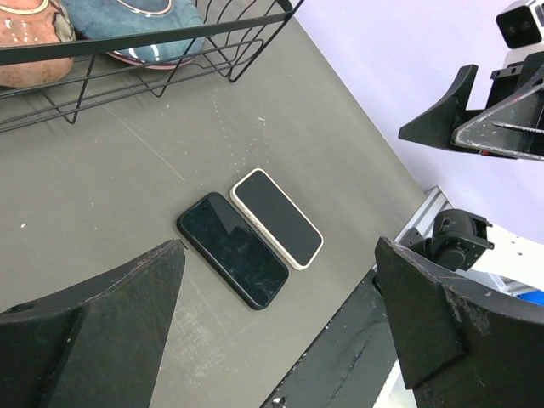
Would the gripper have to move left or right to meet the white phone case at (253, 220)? It's left for the white phone case at (253, 220).
